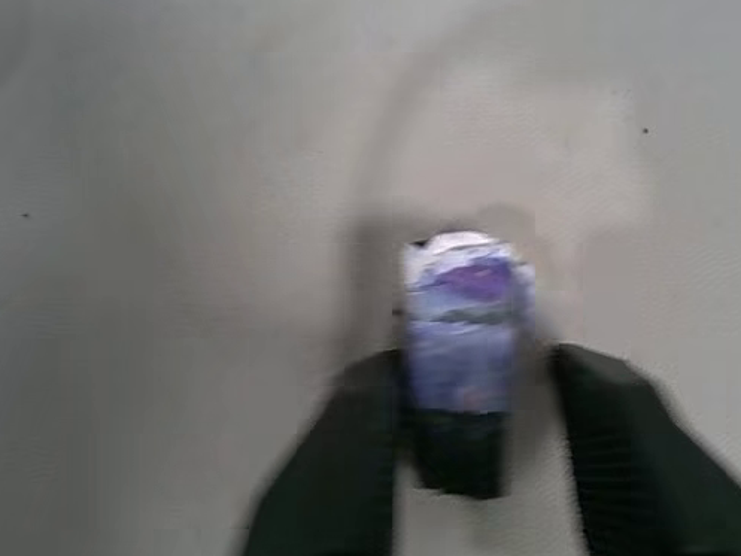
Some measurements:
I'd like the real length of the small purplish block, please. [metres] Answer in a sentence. In the real world, the longest dimension of the small purplish block is about 0.041m.
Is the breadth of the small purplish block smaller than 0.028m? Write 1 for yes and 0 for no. 1
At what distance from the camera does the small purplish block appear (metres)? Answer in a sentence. By my estimate, the small purplish block is 0.089m from the camera.
